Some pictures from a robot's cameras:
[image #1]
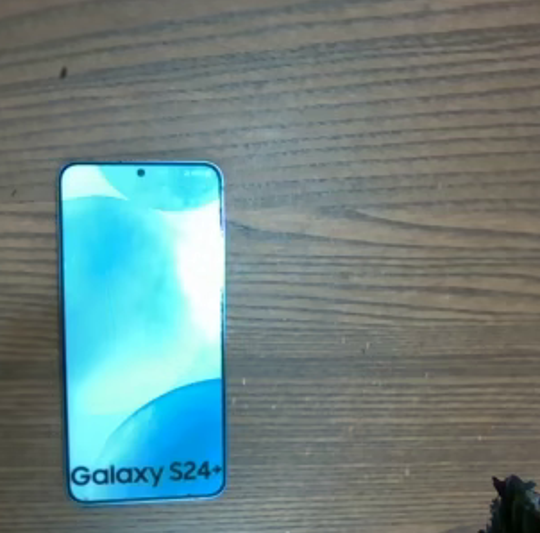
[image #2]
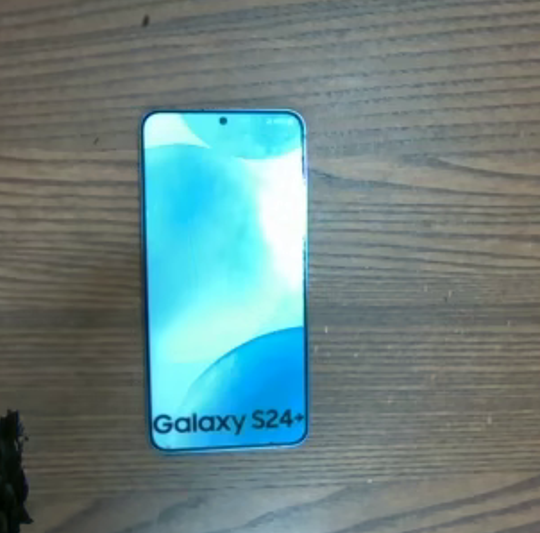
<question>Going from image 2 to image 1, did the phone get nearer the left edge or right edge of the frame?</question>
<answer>left edge</answer>
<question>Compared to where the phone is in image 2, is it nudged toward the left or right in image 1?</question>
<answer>left</answer>
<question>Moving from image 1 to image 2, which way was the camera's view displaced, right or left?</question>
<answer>left</answer>
